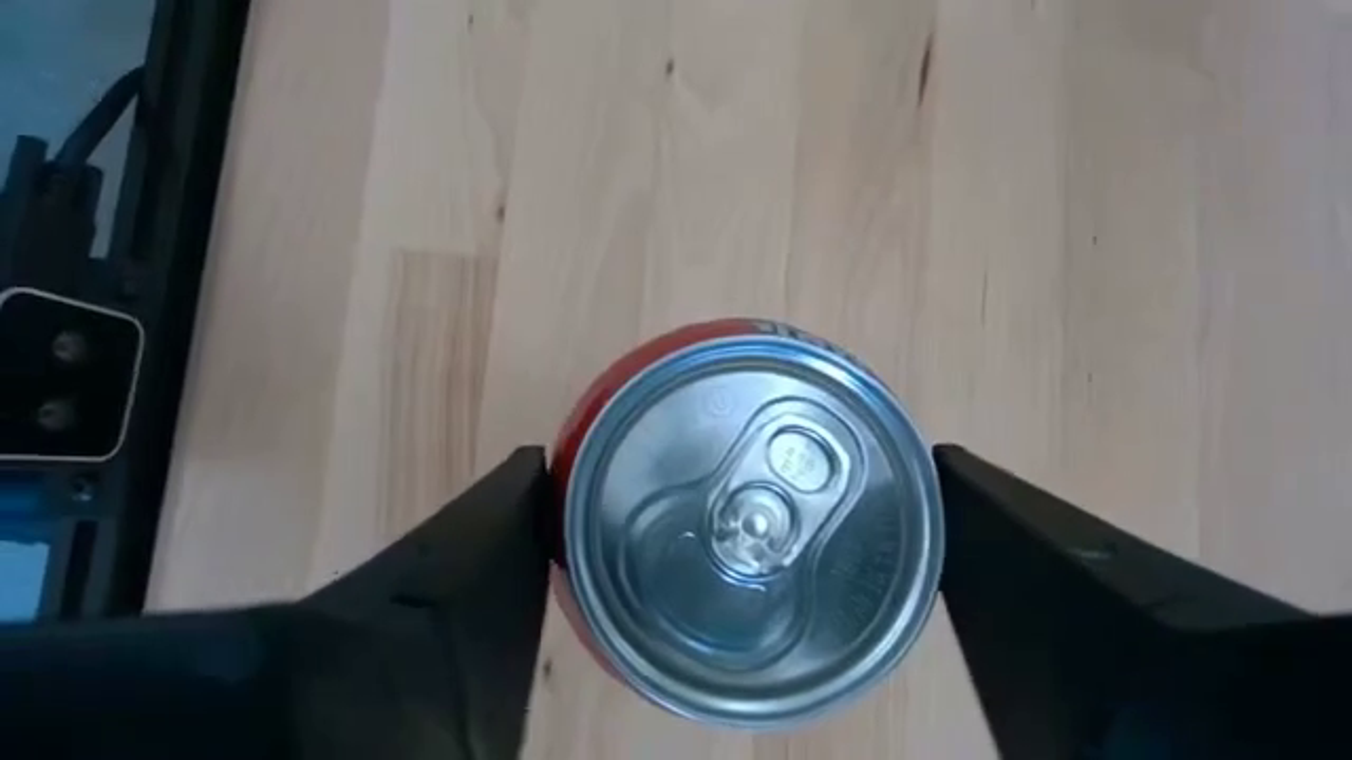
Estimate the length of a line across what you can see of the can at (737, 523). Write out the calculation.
Physical span ~ 4.9 cm
Edges: (562, 523), (941, 523)
Apparent span = 941 - 562 = 379 px
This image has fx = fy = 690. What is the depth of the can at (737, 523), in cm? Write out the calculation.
Distance from the camera = focal length * physical span / apparent span = 690 * 4.9 / 379 = 8.9 cm
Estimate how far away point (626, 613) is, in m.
0.086
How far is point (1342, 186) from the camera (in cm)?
23.3
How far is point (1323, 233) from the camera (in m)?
0.231
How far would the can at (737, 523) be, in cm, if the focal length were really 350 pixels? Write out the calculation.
Distance from the camera = focal length * physical span / apparent span = 350 * 4.9 / 379 = 4.5 cm
